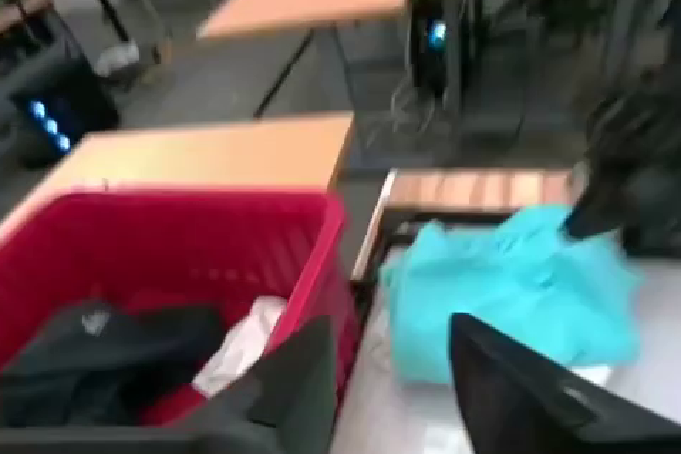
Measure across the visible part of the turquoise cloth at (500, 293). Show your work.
Physical size ≈ 29.2 cm
Edges: (389, 306), (639, 277)
Size in pixels = √((639 − 389)² + (306 − 277)²) = 252 px
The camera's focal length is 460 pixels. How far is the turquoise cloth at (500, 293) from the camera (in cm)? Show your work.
Distance from the camera = focal length × physical size ÷ size in pixels = 460 × 29.2 ÷ 252 = 53.3 cm
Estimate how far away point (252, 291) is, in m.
0.66
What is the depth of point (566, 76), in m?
2.49
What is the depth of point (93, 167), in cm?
111.2
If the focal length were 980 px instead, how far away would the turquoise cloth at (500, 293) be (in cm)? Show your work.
Distance from the camera = focal length × physical size ÷ size in pixels = 980 × 29.2 ÷ 252 = 113.6 cm
